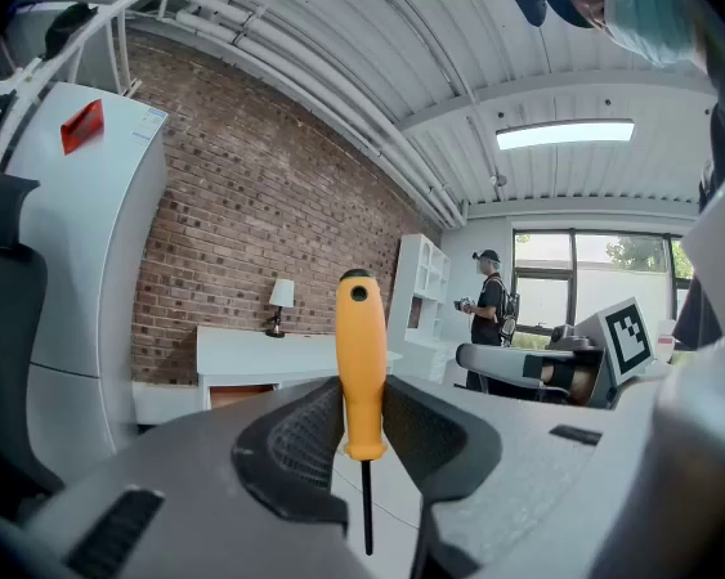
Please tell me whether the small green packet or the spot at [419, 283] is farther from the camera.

no small green packet in this image

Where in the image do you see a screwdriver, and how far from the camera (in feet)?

[359, 360], 0.3 ft

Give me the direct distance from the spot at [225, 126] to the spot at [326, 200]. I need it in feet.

3.1 ft

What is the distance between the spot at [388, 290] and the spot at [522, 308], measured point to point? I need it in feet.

7.3 ft

